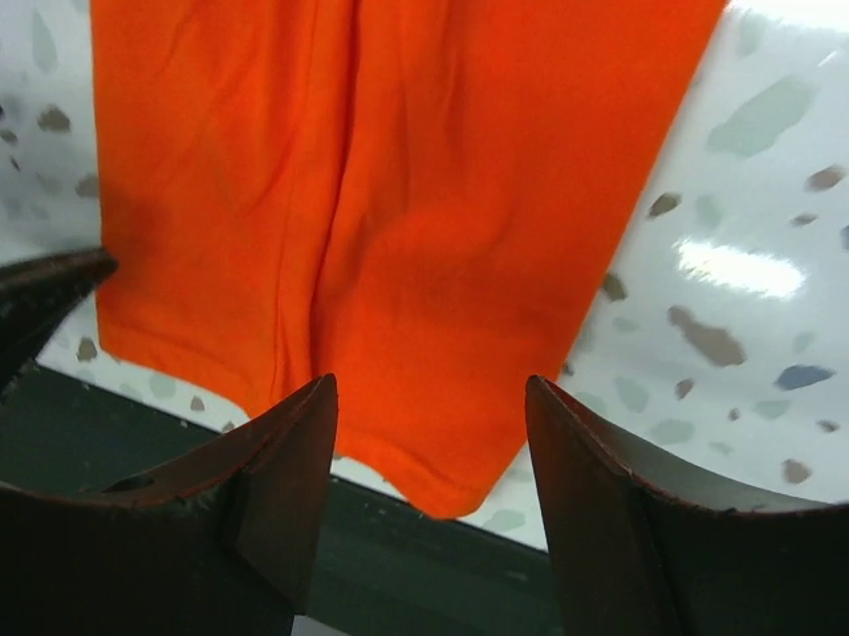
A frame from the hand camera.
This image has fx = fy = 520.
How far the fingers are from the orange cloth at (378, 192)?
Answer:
7.8 centimeters
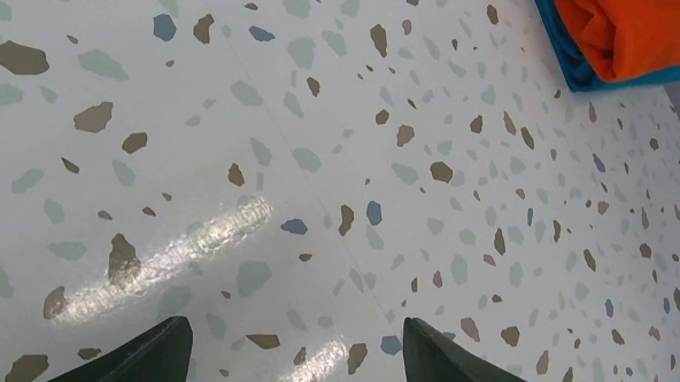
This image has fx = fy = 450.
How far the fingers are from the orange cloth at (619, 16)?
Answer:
39.0 centimeters
